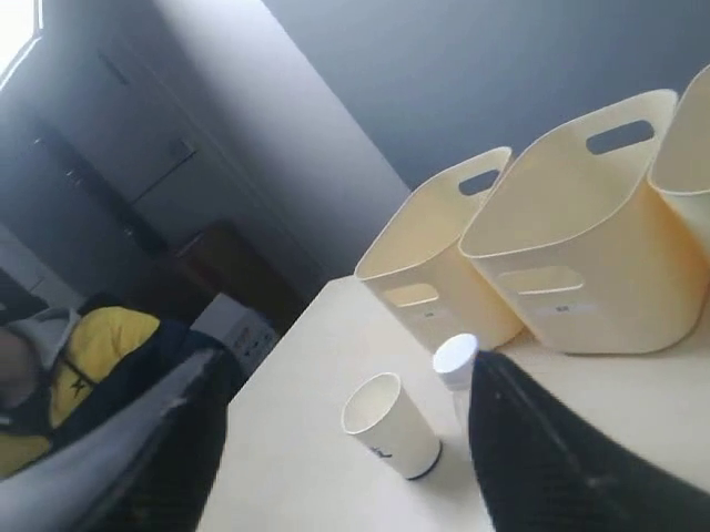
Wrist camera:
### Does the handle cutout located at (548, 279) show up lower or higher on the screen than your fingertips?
Higher.

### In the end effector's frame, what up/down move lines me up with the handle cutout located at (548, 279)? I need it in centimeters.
down by 12.7

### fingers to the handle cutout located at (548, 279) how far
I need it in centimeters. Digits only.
40.1

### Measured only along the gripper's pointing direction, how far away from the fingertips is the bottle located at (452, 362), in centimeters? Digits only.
22.2

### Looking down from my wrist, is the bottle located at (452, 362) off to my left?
No.

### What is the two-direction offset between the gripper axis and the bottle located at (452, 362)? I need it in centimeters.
right by 7.1; down by 13.7

